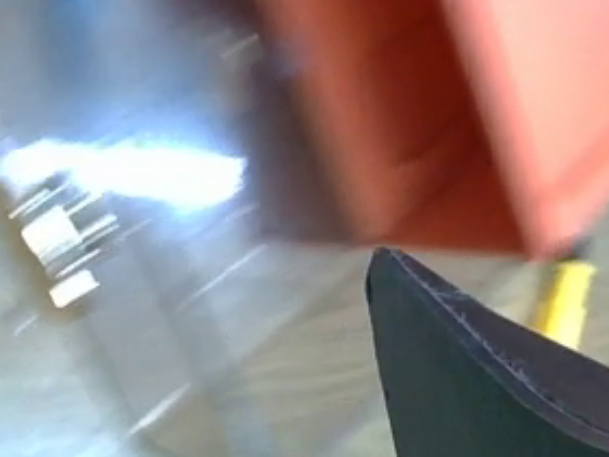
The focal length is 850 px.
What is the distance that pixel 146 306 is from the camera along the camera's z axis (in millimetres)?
341

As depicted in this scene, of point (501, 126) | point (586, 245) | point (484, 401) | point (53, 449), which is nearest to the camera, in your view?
point (484, 401)

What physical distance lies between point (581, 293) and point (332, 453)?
205mm

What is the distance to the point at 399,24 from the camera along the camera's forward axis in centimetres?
32.0

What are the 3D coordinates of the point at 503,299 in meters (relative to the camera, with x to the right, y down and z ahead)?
(0.113, 0.040, 0.511)

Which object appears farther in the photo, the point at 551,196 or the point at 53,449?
the point at 53,449

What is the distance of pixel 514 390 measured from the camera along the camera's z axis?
0.289ft

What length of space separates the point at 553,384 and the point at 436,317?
0.024m

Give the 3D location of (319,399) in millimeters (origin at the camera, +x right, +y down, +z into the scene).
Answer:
(6, 79, 409)

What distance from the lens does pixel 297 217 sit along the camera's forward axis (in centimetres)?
39.7

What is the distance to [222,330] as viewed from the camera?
1.209ft

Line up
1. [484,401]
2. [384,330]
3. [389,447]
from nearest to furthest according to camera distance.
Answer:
[484,401] < [384,330] < [389,447]

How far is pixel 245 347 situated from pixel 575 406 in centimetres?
30.0

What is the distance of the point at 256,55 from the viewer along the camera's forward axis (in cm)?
37.5

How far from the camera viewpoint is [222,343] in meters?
0.369

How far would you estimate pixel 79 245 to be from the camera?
0.602ft

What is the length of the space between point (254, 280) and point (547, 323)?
22.4cm

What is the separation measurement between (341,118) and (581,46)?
3.19 inches

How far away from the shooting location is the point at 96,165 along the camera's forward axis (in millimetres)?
322

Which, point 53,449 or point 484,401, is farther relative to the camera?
point 53,449

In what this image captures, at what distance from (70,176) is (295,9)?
10.6 centimetres

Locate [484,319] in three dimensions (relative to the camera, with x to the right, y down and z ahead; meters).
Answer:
(0.022, 0.011, 0.111)
